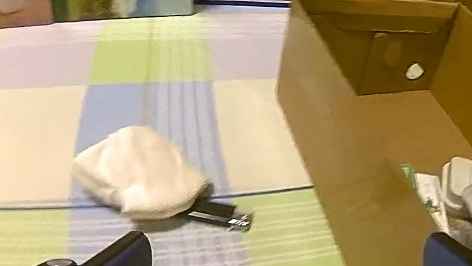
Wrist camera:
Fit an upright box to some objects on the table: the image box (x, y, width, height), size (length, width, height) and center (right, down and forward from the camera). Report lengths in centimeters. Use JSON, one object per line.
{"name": "white cloth", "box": [72, 126, 136, 95], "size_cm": [9.5, 6.9, 5.1], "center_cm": [-8.2, 4.0, 38.9]}

